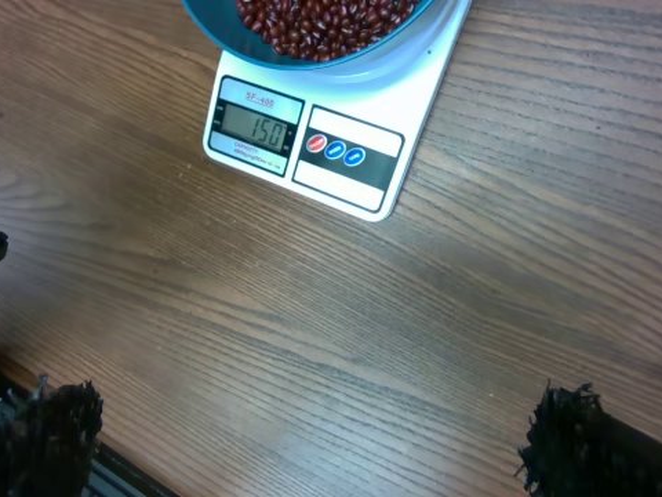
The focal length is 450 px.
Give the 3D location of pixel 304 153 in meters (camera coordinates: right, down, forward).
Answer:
(-0.019, -0.066, 0.314)

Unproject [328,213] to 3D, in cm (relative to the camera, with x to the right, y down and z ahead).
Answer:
(-0.2, -2.6, 33.2)

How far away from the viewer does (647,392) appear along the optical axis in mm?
284

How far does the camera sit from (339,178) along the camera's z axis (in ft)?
1.013

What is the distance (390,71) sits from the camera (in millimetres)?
276

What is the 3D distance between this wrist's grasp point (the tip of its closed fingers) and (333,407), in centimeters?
27.0

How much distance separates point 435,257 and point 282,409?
175 mm

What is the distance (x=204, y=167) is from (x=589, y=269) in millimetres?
286

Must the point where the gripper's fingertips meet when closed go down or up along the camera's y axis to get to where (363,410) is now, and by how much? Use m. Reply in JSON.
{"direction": "down", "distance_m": 0.089}

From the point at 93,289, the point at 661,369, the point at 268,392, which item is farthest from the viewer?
the point at 93,289

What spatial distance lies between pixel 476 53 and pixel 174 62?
0.230 m

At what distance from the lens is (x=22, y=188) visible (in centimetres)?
41.8

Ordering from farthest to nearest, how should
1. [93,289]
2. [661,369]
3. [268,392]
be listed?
1. [93,289]
2. [268,392]
3. [661,369]

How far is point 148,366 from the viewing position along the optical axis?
39.8cm

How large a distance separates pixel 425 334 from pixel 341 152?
0.464ft

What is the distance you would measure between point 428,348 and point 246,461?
0.189 m

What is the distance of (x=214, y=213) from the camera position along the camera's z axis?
0.360 m

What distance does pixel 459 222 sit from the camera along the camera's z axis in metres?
0.305

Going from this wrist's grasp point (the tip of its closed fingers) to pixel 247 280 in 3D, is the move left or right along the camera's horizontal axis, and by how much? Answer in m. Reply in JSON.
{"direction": "left", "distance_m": 0.065}

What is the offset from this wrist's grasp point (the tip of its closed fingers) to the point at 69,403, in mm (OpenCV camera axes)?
(-46, -6, -14)

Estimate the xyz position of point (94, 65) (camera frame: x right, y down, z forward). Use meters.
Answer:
(-0.204, -0.158, 0.378)

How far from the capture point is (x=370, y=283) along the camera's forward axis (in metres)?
0.329

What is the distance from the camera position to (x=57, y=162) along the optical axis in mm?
402

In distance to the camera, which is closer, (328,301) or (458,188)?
(458,188)

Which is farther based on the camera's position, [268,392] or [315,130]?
[268,392]

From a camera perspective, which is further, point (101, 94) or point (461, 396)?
point (101, 94)

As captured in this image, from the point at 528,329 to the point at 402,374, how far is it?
0.093m
